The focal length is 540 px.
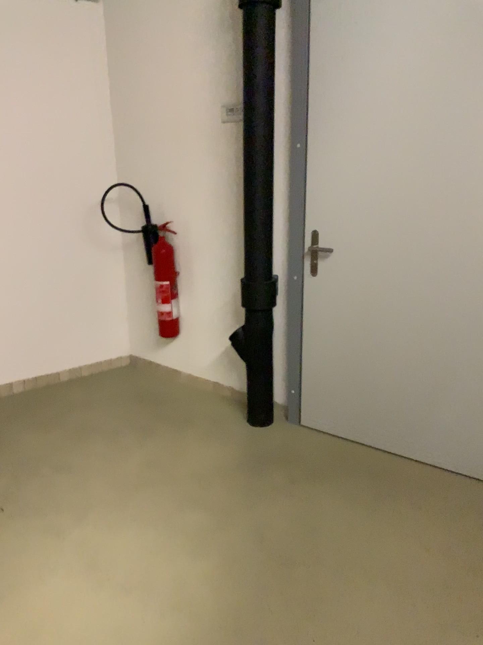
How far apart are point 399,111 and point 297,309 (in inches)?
44.3

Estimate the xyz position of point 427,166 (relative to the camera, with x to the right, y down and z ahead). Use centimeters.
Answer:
(79, -63, 228)

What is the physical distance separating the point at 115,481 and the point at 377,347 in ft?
4.59

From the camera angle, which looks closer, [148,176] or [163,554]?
[163,554]

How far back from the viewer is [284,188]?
9.12ft

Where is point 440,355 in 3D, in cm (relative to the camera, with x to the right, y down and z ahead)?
(91, 18, 244)

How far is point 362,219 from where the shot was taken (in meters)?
2.51

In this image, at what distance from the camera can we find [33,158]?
3248 mm

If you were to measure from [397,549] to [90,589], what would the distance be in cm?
115

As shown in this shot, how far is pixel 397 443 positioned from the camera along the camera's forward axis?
8.80ft

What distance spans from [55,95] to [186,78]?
84 cm

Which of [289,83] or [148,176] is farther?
[148,176]

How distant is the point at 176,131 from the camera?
3.16m

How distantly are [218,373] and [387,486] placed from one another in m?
1.32

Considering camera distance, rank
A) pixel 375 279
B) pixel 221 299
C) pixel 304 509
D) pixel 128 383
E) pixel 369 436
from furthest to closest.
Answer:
pixel 128 383 > pixel 221 299 > pixel 369 436 > pixel 375 279 > pixel 304 509

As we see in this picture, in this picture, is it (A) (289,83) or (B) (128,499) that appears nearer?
(B) (128,499)

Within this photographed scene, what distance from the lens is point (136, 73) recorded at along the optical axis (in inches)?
128

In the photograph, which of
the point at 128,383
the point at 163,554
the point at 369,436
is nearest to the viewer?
the point at 163,554

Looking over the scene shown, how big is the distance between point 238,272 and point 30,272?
1343mm

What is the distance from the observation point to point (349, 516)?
2.26 meters

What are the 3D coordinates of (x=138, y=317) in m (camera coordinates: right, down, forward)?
(-0.72, 0.01, 3.80)

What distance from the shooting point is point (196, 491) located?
2447mm

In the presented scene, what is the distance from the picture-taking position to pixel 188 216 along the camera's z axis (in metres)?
3.27
